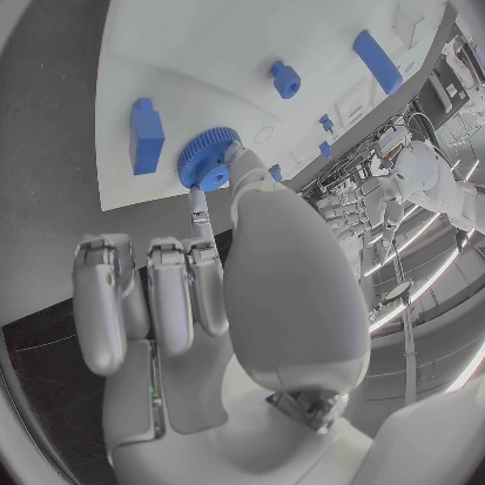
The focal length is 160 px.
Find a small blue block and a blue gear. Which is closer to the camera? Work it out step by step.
Small blue block: at (147, 135), depth ~ 5.8 cm
Blue gear: at (202, 161), depth ~ 12.4 cm
Depths: 5.8 < 12.4
Answer: small blue block
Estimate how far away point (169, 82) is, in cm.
6.4
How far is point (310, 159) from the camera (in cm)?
32.8
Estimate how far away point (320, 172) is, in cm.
57.8
